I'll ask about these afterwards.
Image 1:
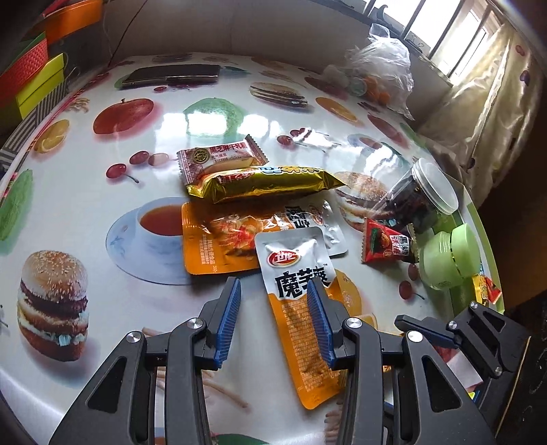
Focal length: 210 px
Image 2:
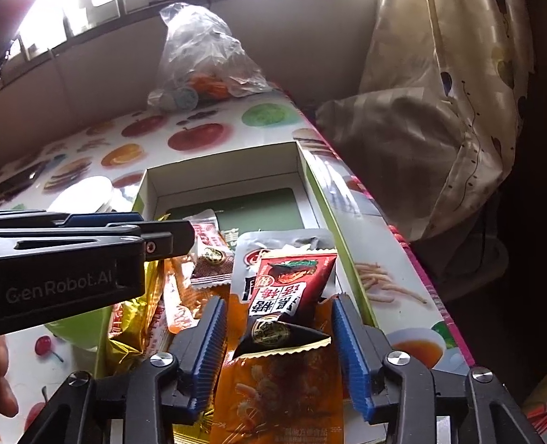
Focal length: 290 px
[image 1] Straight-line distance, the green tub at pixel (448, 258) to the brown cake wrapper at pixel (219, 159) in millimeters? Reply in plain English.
Between the green tub at pixel (448, 258) and the brown cake wrapper at pixel (219, 159), the distance is 219 millimetres.
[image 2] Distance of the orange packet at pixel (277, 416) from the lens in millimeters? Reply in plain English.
The scene depth at the orange packet at pixel (277, 416) is 97 millimetres.
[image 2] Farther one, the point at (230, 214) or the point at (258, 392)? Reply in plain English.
Of the two, the point at (230, 214) and the point at (258, 392), the farther is the point at (230, 214).
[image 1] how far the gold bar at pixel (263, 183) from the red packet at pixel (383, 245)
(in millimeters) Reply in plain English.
The 3D distance between the gold bar at pixel (263, 183) and the red packet at pixel (383, 245) comes to 112 millimetres.
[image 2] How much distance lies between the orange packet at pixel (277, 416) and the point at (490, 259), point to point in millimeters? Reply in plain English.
The orange packet at pixel (277, 416) and the point at (490, 259) are 650 millimetres apart.
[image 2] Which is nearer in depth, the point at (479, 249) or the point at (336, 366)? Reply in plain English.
From the camera's viewpoint, the closer of the point at (479, 249) and the point at (336, 366) is the point at (336, 366).
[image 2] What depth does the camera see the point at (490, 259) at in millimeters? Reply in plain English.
The depth of the point at (490, 259) is 523 millimetres.
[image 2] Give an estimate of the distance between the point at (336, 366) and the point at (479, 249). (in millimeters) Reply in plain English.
Going straight from the point at (336, 366) to the point at (479, 249) covers 582 millimetres.
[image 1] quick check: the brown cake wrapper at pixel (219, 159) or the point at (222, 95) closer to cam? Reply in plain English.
Comparing the brown cake wrapper at pixel (219, 159) and the point at (222, 95), the smaller distance from the camera belongs to the brown cake wrapper at pixel (219, 159).
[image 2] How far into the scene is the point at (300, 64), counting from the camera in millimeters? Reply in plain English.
From the lens, the point at (300, 64) is about 587 millimetres away.
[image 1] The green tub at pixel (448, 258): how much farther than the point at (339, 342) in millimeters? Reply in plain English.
Compared with the point at (339, 342), the green tub at pixel (448, 258) is farther from the lens by 73 millimetres.
